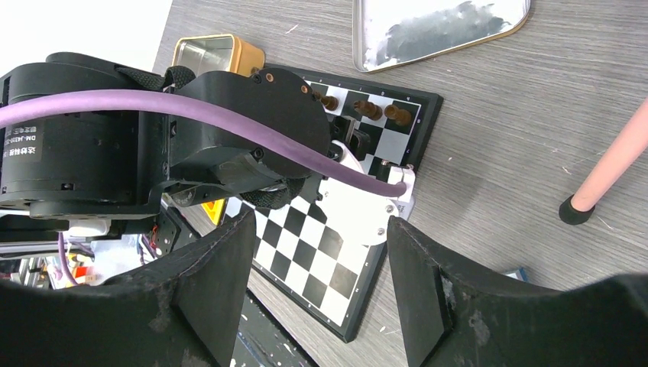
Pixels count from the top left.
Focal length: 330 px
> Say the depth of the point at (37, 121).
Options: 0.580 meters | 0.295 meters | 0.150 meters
0.150 meters
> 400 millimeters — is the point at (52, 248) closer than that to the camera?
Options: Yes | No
No
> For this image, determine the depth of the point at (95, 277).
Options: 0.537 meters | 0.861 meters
0.861 meters
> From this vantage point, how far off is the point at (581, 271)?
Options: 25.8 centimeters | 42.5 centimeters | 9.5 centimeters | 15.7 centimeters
25.8 centimeters
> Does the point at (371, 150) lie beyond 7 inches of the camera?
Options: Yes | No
Yes
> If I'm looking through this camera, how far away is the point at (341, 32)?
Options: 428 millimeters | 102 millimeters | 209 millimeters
428 millimeters
